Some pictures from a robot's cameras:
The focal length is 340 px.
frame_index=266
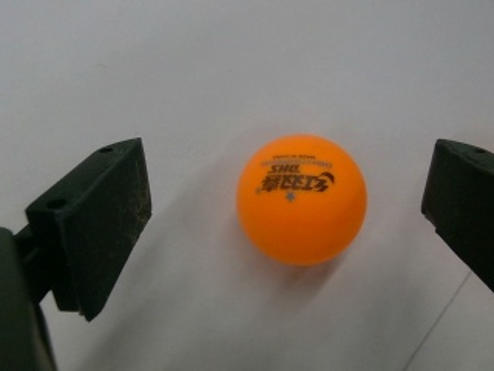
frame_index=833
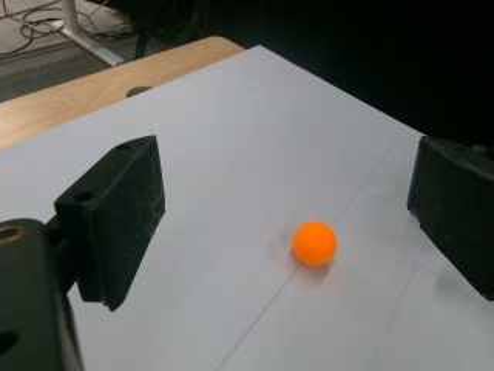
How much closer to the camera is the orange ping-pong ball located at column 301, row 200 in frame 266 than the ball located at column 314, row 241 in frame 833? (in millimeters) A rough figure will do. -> 207 mm
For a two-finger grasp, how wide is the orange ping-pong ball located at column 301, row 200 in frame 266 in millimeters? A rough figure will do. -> 36 mm
